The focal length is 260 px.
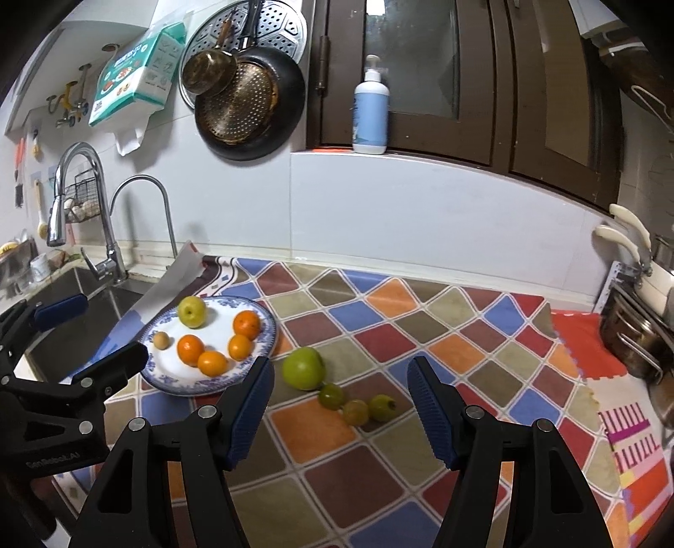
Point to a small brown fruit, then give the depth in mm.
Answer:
(161, 339), 298 mm

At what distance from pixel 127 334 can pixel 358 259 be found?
1.465ft

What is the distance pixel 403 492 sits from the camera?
0.574ft

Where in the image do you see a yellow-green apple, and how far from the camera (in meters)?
(191, 311), 0.338 meters

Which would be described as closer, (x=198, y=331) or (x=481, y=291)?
(x=198, y=331)

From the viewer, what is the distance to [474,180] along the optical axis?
1.201 ft

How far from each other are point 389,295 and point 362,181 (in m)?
0.201

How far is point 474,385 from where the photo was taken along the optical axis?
287mm

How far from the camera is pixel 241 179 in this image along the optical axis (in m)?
0.439

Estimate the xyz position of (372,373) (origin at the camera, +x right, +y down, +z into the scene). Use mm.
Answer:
(40, 103, 309)

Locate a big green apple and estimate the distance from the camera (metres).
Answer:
[303, 368], 0.263 metres

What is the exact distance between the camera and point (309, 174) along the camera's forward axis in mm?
416

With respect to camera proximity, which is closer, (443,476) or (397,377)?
(443,476)

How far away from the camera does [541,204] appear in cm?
35.1

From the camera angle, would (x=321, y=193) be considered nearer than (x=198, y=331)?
No

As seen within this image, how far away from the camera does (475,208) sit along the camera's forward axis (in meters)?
0.388

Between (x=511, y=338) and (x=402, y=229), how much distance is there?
26.9 cm

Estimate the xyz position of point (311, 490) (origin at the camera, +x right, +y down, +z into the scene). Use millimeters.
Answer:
(-25, 175, 177)

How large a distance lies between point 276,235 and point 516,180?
48.5 cm

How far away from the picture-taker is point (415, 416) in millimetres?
252

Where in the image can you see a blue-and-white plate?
(269,333)
